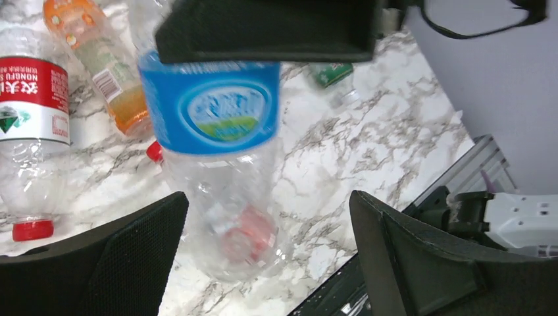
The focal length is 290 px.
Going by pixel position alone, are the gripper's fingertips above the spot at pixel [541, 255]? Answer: yes
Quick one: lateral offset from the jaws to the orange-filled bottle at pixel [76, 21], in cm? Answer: left by 22.7 cm
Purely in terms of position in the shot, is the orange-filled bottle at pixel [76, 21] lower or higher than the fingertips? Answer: higher
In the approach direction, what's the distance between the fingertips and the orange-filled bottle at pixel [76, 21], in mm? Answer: 253 mm
